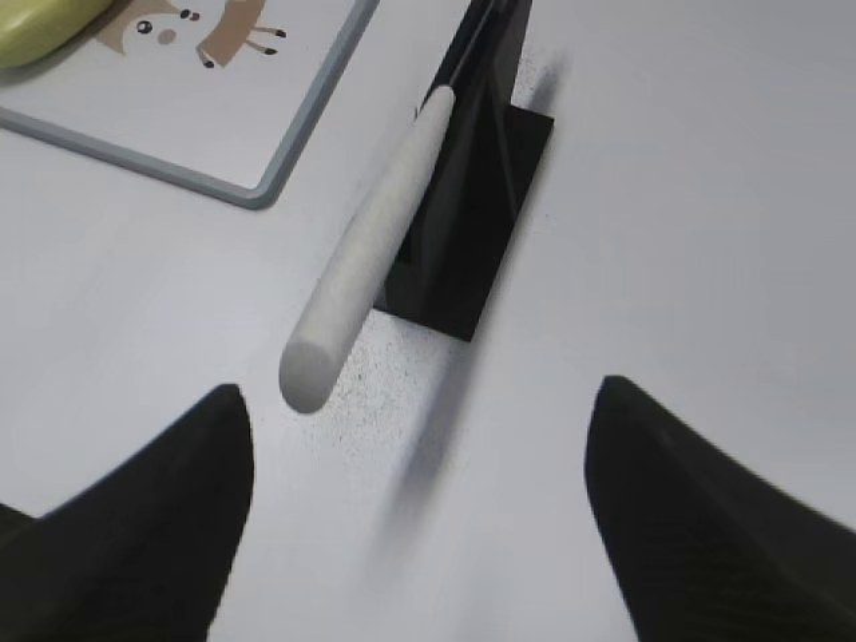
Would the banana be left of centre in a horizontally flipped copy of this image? No.
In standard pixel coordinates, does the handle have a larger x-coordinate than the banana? Yes.
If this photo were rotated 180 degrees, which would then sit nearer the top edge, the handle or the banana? The handle.
